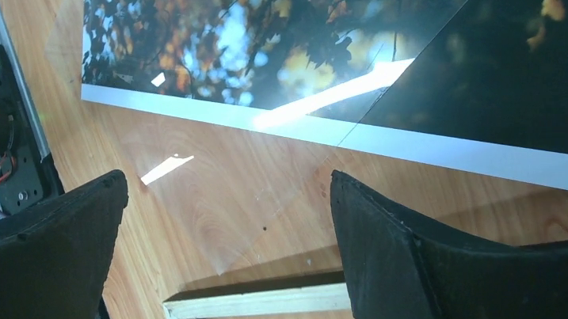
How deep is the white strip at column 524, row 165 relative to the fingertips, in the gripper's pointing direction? I'd say 15 millimetres.
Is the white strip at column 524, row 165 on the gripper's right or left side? Right, judging by the image.
